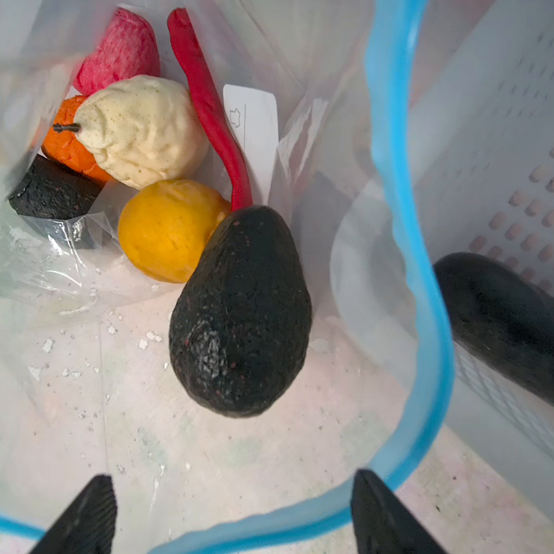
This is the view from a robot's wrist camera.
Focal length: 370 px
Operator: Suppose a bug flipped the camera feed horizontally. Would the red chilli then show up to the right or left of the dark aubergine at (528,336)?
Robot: Right.
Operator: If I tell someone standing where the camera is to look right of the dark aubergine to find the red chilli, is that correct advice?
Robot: No.
